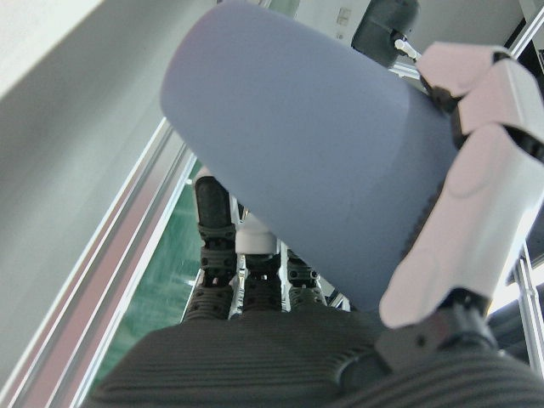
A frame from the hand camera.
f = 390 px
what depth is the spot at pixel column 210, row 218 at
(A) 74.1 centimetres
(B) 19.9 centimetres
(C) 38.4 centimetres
B
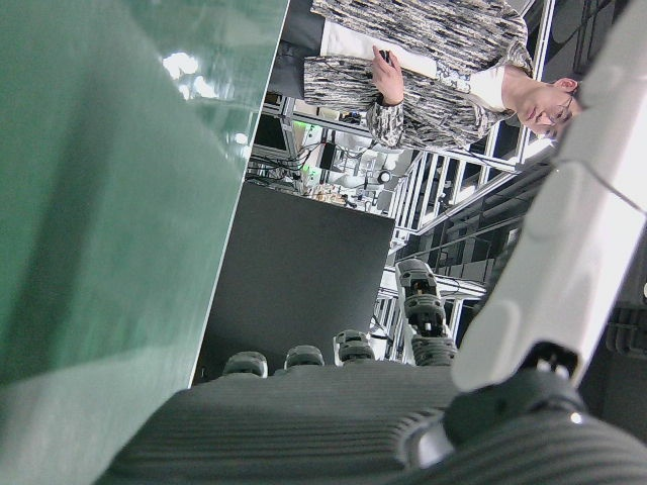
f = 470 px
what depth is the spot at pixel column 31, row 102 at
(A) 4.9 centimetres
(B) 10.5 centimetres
B
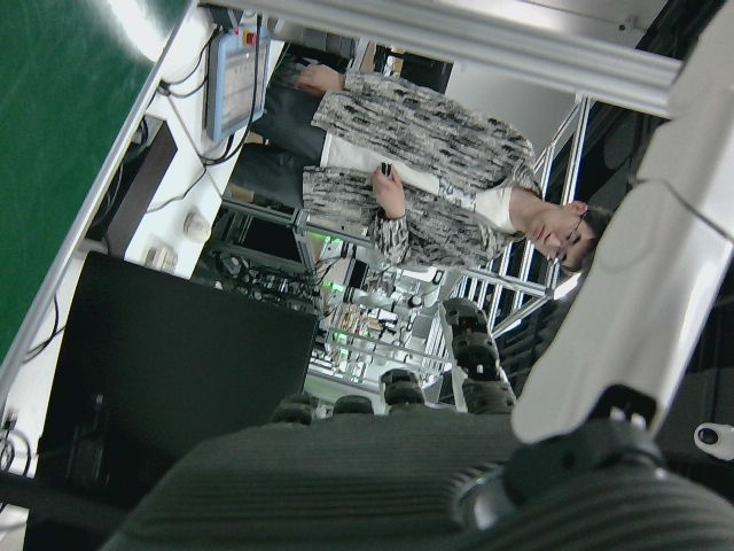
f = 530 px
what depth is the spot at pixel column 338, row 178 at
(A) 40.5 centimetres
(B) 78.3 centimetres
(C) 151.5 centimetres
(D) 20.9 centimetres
C
